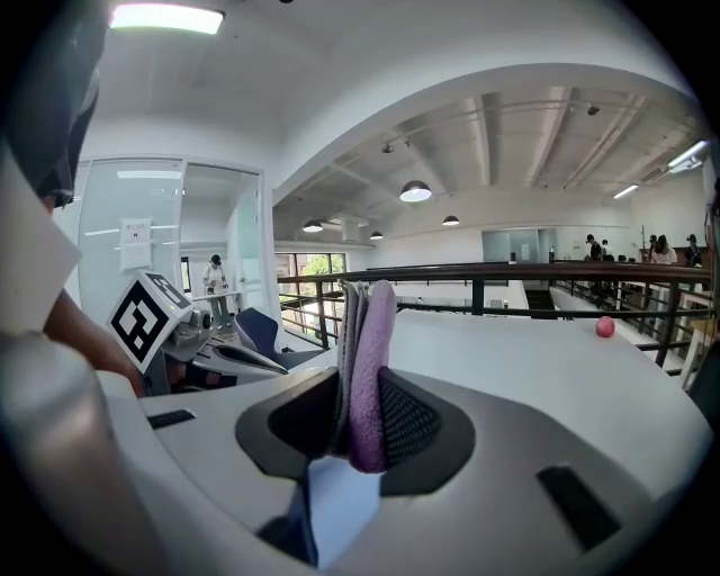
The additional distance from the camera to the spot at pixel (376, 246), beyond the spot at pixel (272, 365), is 7.15 meters.
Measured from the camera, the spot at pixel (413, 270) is 1.01 meters away.
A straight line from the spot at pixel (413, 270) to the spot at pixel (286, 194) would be 2.12 meters long.
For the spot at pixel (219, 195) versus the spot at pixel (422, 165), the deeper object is the spot at pixel (422, 165).
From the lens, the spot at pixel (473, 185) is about 4.70 meters away.
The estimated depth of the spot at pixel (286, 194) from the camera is 2.10 meters.
